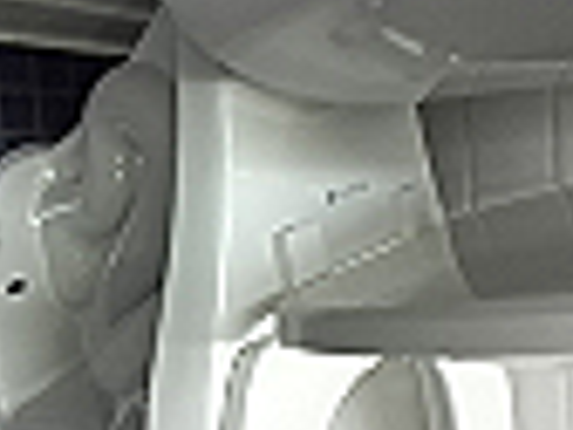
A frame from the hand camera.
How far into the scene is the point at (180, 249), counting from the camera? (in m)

0.389 meters

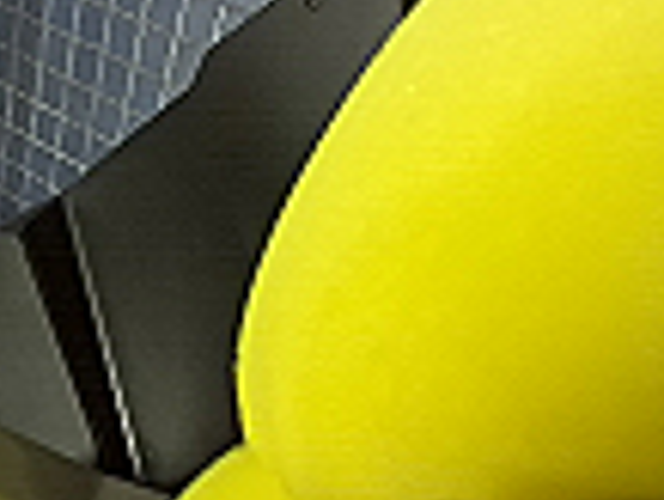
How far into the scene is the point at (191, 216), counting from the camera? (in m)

0.355 meters

